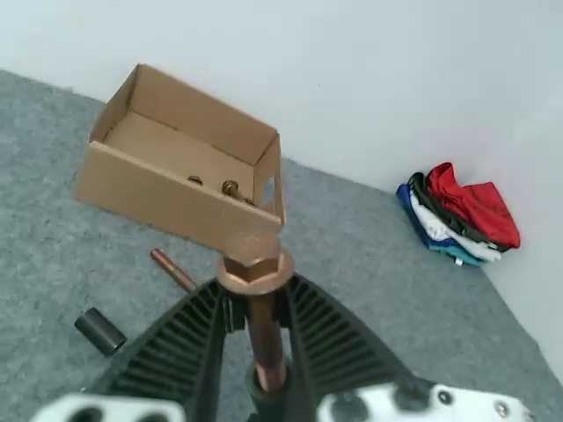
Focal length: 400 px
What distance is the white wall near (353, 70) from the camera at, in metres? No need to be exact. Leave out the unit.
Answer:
0.55
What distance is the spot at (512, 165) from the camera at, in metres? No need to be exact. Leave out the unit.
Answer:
0.72
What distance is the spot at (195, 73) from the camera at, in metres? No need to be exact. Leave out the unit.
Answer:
0.49
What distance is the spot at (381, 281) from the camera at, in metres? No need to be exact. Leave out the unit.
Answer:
0.54
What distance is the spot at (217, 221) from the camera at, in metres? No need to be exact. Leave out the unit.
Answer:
0.38
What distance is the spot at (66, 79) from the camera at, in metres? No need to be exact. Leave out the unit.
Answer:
0.46
